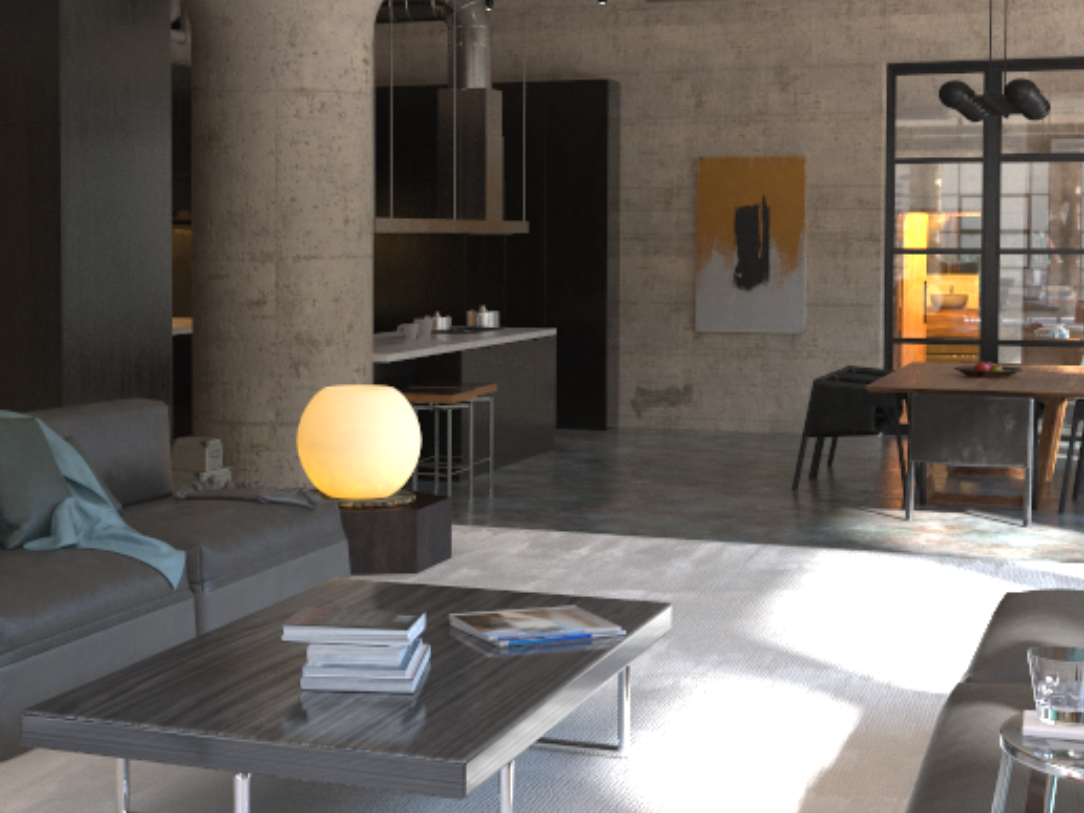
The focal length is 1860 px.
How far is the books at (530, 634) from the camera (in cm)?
425.3
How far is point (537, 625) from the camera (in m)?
4.25
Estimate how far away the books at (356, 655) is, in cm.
383.9
